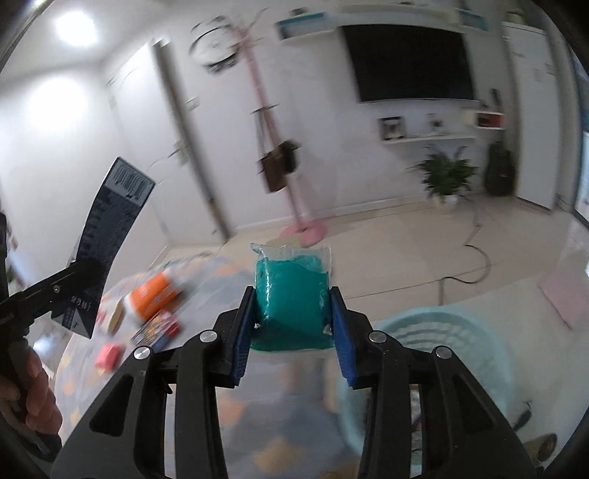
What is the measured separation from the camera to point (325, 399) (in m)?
0.24

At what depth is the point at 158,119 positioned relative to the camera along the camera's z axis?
145.2 cm

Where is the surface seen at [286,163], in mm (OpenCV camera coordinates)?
(-49, -512, 1460)

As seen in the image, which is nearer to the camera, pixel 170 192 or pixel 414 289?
pixel 414 289

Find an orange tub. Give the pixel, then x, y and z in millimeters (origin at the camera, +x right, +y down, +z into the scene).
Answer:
[154, 294], at (-252, 99, 345)

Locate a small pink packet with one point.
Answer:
[107, 355]

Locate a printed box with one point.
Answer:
[159,330]

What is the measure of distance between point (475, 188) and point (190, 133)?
8.575 feet

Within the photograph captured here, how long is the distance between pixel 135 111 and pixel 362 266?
2299 millimetres

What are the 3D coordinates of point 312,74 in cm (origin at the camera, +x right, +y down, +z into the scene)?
(13.0, -118.8, 131.2)

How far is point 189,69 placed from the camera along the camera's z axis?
1.29 metres

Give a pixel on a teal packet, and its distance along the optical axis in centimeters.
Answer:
(292, 294), 10.1 centimeters

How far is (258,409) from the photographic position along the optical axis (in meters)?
0.20

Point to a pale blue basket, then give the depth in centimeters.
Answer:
(460, 342), 28.1 centimeters

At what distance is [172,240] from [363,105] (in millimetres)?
2278

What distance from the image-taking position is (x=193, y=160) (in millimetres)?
1702

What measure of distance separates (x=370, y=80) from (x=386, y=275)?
4.348 feet

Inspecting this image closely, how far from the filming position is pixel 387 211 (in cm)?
177.0

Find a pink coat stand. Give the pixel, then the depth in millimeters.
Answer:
[261,94], 1240 millimeters

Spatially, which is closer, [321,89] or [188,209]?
[321,89]

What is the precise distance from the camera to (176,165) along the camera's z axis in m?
1.69

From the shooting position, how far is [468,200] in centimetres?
155.0
